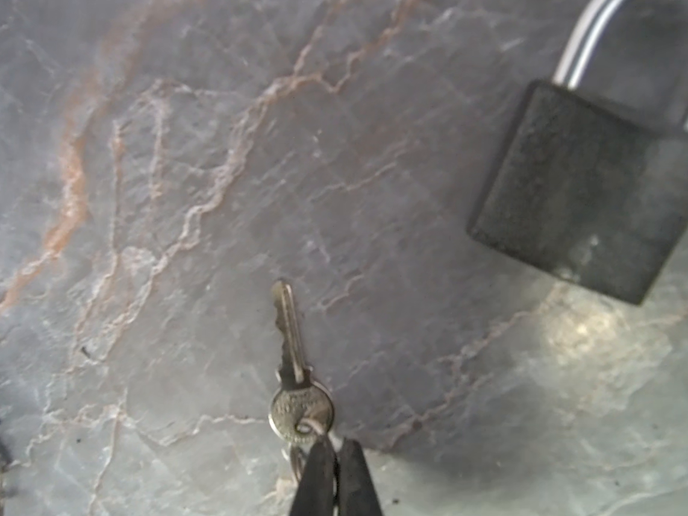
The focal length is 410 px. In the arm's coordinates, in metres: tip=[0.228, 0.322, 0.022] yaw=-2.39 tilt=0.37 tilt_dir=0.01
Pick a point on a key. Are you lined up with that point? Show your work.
Key: at (292, 343)
Going straight down, the gripper lands at: (339, 433)
Gap right in the image: about -0.012 m
Gap up in the image: about 0.022 m
Image right, in the arm's axes = (cos(yaw), sin(yaw)) = (cos(-2.39), sin(-2.39)) = (-0.731, -0.683)
Image up, in the arm's axes = (-sin(yaw), cos(yaw)) = (0.683, -0.731)
Move = gap right * image right + gap up * image up = -0.012 * (-0.731, -0.683) + 0.022 * (0.683, -0.731) = (0.024, -0.008) m
Goal = tip + move = (0.228, 0.322) + (0.024, -0.008) = (0.252, 0.314) m
Length of the move = sqrt(0.024^2 + (-0.008)^2) = 0.025 m
Lined up (within 0.02 m)? 0.025 >= 0.02, so no
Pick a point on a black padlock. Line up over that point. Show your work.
Black padlock: at (593, 189)
Going straight down, the gripper lands at: (339, 433)
Gap right in the image: about 0.047 m
Gap up in the image: about 0.062 m
Image right, in the arm's axes = (cos(yaw), sin(yaw)) = (cos(-2.39), sin(-2.39)) = (-0.731, -0.683)
Image up, in the arm's axes = (-sin(yaw), cos(yaw)) = (0.683, -0.731)
Move = gap right * image right + gap up * image up = 0.047 * (-0.731, -0.683) + 0.062 * (0.683, -0.731) = (0.008, -0.077) m
Goal = tip + move = (0.228, 0.322) + (0.008, -0.077) = (0.236, 0.245) m
Length of the move = sqrt(0.008^2 + (-0.077)^2) = 0.077 m
Lined up to begin with (within 0.02 m)? 0.077 >= 0.02, so no
